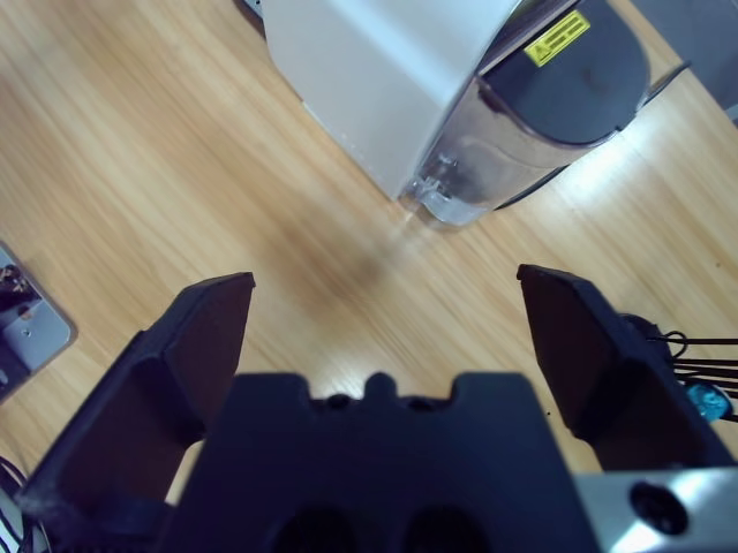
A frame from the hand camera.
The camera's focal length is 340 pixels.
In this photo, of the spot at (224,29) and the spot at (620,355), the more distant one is the spot at (224,29).
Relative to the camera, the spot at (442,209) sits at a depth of 29 cm.
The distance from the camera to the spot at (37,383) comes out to 26 cm.
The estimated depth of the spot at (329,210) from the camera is 31 cm.
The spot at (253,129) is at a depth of 31 cm.
